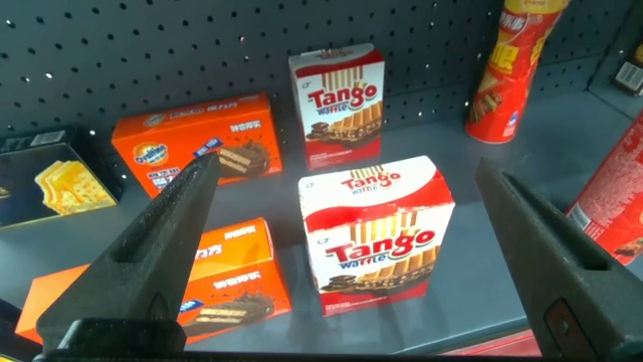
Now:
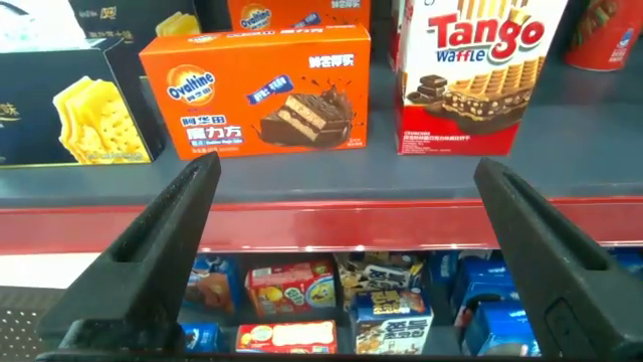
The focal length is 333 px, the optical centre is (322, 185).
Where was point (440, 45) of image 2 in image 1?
[341, 262]
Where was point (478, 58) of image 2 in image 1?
[380, 261]
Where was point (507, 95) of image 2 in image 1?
[413, 270]
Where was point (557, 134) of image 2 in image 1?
[464, 251]
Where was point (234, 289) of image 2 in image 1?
out of view
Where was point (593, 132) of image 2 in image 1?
[494, 241]
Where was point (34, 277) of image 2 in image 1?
out of view
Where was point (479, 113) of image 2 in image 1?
[391, 284]
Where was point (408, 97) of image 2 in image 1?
[321, 290]
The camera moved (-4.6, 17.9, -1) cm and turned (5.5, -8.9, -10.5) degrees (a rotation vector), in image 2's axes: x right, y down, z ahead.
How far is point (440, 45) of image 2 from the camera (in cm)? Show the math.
Same point in image 1: (341, 262)
Lens distortion: small
Without the rotation = (341, 262) rotated by (-5.5, 8.9, 10.5) degrees = (377, 305)
Parallax in y = 305 - 45 = 260 px
Pixels from centre = 305 - 185 = 120 px
Depth = (focal length * move down - pixels from centre * move ahead) / parallax = (333 * 17.9 - 120 * (-1)) / 260 = (5960.7 - (-120)) / 260 = 6080.7 / 260 = 23.4 cm
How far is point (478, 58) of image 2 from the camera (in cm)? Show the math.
Same point in image 1: (380, 261)
Lens distortion: small
Without the rotation = (380, 261) rotated by (-5.5, 8.9, 10.5) degrees = (418, 314)
Parallax in y = 314 - 58 = 256 px
Pixels from centre = 314 - 185 = 129 px
Depth = (focal length * move down - pixels from centre * move ahead) / parallax = (333 * 17.9 - 129 * (-1)) / 256 = (5960.7 - (-129)) / 256 = 6089.7 / 256 = 23.8 cm
